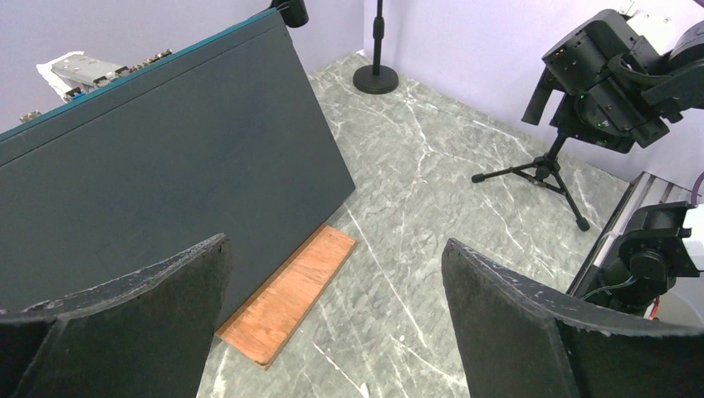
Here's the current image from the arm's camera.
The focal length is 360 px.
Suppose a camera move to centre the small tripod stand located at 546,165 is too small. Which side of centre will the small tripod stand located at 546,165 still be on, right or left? right
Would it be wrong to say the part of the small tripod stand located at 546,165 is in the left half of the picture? yes
